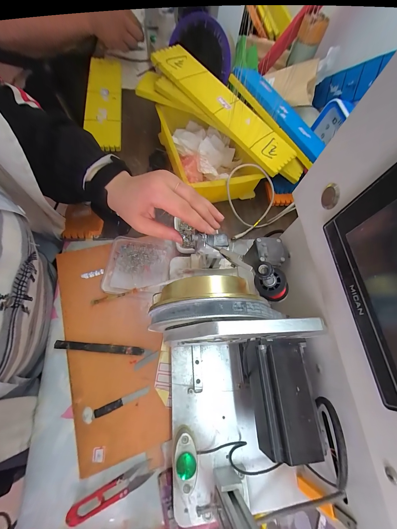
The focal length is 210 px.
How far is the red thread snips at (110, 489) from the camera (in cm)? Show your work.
Opposite edges: (66, 524), (154, 469)
Real size parallel to the image plane ≈ 12.7 cm
Apparent size = √((154 − 66)² + (524 − 469)²) = 104 px
Distance = focal length × real size ÷ apparent size = 210 × 12.7 ÷ 104 = 25.6 cm
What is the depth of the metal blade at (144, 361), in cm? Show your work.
Opposite edges: (133, 367), (158, 352)
Real size parallel to the image plane ≈ 4.5 cm
Apparent size = √((158 − 133)² + (367 − 352)²) = 29 px
Distance = focal length × real size ÷ apparent size = 210 × 4.5 ÷ 29 = 32.6 cm
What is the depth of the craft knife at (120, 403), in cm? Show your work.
Opposite edges: (82, 419), (148, 386)
Real size parallel to the image plane ≈ 10.4 cm
Apparent size = √((148 − 82)² + (419 − 386)²) = 74 px
Distance = focal length × real size ÷ apparent size = 210 × 10.4 ÷ 74 = 29.5 cm
